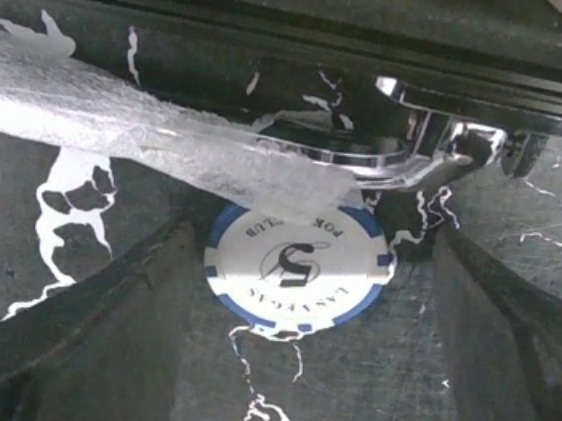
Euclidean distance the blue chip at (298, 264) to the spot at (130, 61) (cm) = 6
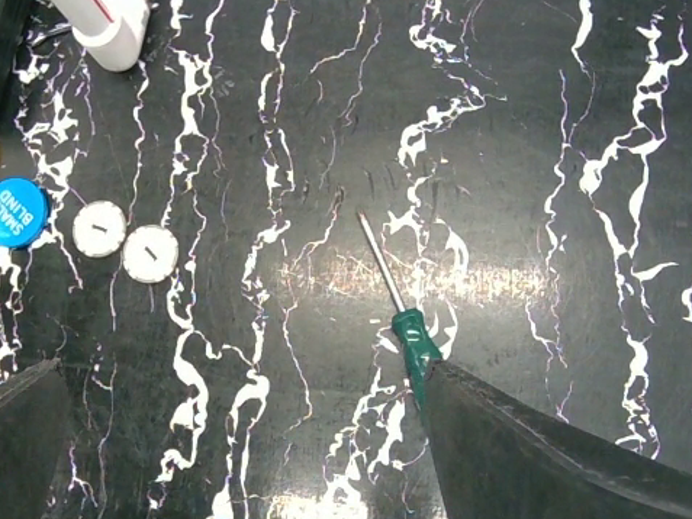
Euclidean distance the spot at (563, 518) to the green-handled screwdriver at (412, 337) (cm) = 28
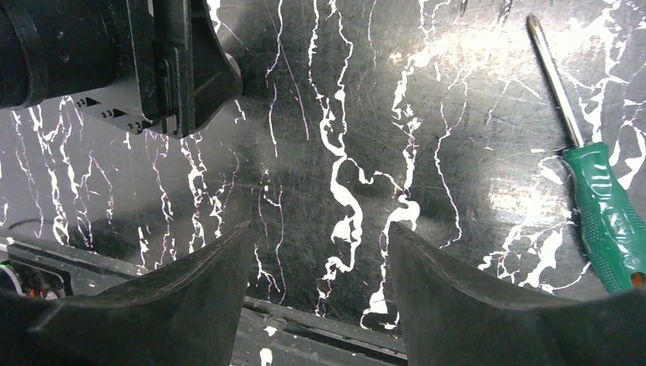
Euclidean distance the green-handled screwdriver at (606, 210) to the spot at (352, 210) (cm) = 14
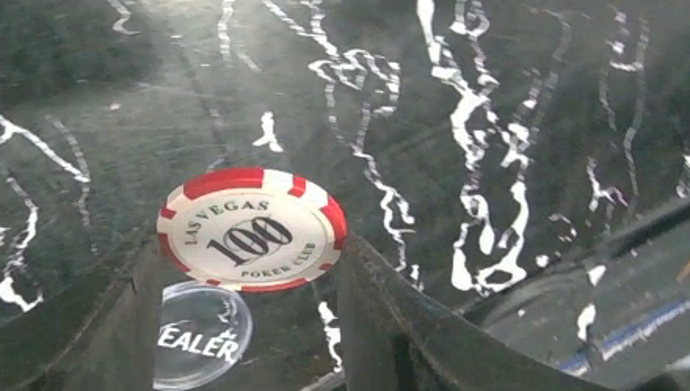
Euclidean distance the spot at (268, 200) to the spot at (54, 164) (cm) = 10
